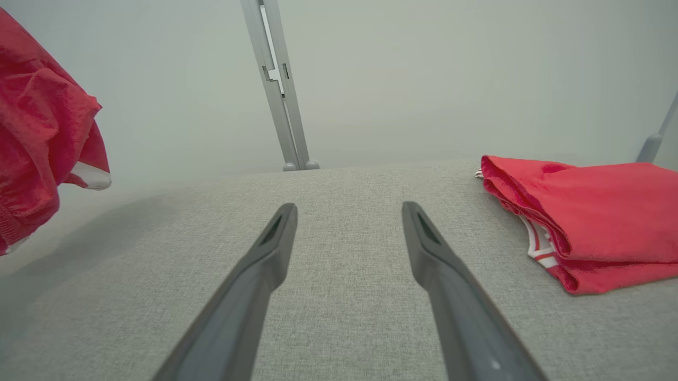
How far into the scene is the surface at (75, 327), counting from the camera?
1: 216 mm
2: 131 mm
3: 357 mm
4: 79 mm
1: 216 mm

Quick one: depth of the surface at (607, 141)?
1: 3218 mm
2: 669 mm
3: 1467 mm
2: 669 mm

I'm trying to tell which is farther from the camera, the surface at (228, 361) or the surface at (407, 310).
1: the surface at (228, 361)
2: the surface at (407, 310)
2: the surface at (407, 310)

